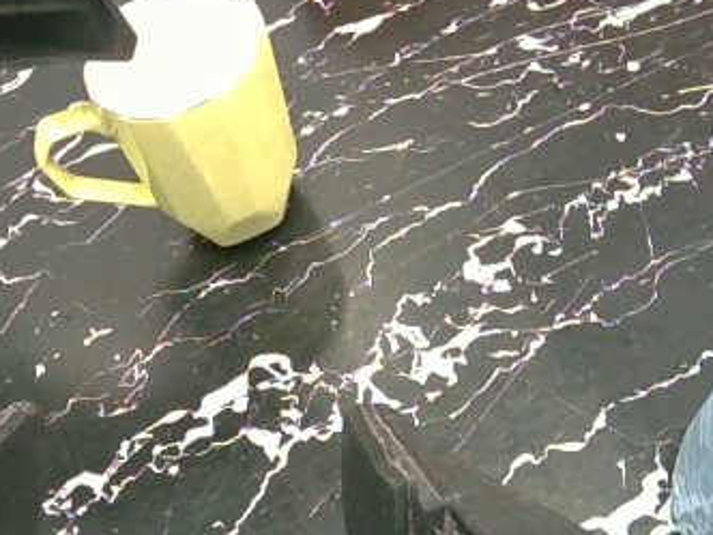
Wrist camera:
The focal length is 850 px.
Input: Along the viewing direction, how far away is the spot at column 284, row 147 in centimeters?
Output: 40.3 cm
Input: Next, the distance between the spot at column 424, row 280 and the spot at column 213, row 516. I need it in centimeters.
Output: 14.9 cm
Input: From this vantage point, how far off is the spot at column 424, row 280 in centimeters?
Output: 41.4 cm
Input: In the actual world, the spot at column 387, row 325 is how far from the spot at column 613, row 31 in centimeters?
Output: 21.3 cm
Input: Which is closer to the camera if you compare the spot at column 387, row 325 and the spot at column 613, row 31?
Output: the spot at column 387, row 325
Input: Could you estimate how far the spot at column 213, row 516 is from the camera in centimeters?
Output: 36.1 cm
